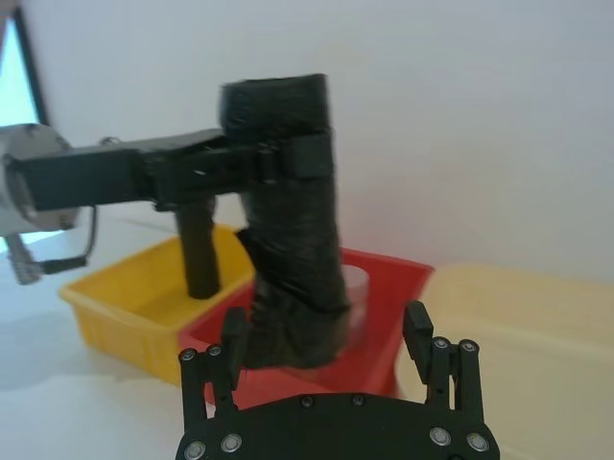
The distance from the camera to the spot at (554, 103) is 0.385 metres.
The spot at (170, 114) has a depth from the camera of 0.625 metres.
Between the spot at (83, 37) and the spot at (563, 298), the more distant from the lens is the spot at (83, 37).
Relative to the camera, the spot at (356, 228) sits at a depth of 0.550 metres.
